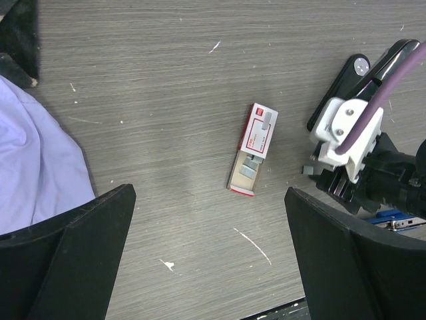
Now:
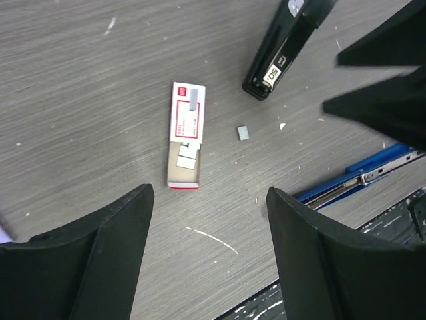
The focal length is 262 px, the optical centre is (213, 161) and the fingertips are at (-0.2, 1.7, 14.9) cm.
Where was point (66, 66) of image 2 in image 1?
[173, 69]
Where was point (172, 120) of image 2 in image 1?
[246, 133]
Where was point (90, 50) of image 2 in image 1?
[195, 62]
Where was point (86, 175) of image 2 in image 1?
[165, 161]
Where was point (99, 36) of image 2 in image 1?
[204, 52]
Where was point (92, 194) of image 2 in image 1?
[166, 178]
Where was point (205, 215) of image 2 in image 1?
[252, 222]
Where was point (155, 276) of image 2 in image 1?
[198, 265]
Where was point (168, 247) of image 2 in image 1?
[215, 241]
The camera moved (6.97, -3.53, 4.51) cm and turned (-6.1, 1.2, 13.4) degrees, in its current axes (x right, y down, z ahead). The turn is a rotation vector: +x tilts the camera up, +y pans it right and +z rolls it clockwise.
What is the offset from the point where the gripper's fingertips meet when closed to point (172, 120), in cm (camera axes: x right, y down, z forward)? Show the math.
Match in image 1: (246, 133)
Lens distortion: small
Without the rotation = (246, 133) rotated by (6.1, -1.2, -13.4) degrees = (230, 98)
Shift in x = 230 − 172 = 58 px
Pixels from centre = 230 − 213 = 17 px
Depth = (focal length × move right − pixels from centre × move ahead) ÷ shift = (262 × 6.97 − 17 × 4.51) ÷ 58 = (1826.14 − 76.67) ÷ 58 = 1749.47 ÷ 58 = 30.2 cm
Right of the camera = (x − centre x) × depth ÷ focal length = (172 − 213) × 30.2 ÷ 262 = -4.7 cm
Down from the camera = (y − centre y) × depth ÷ focal length = (120 − 161) × 30.2 ÷ 262 = -4.7 cm
From the fingertips = (right, down, depth) − fingertips = (-4.7, -4.7, 30.2) − (-0.2, 1.7, 14.9) = (-4.5, -6.4, 15.3) cm
Would closing now pinch that exact spot? no
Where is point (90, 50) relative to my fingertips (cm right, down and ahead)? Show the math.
Match in image 1: (195, 62)
Lens distortion: small
Without the rotation = (195, 62) rotated by (6.1, -1.2, -13.4) degrees = (162, 37)
Shift in x = 162 − 90 = 72 px
Pixels from centre = 162 − 213 = -51 px
Depth = (focal length × move right − pixels from centre × move ahead) ÷ shift = (262 × 6.97 − (-51) × 4.51) ÷ 72 = (1826.14 − (-230.01)) ÷ 72 = 2056.15 ÷ 72 = 28.6 cm
Right of the camera = (x − centre x) × depth ÷ focal length = (90 − 213) × 28.6 ÷ 262 = -13.4 cm
Down from the camera = (y − centre y) × depth ÷ focal length = (50 − 161) × 28.6 ÷ 262 = -12.1 cm
From the fingertips = (right, down, depth) − fingertips = (-13.4, -12.1, 28.6) − (-0.2, 1.7, 14.9) = (-13.2, -13.8, 13.7) cm
Would closing now pinch that exact spot? no
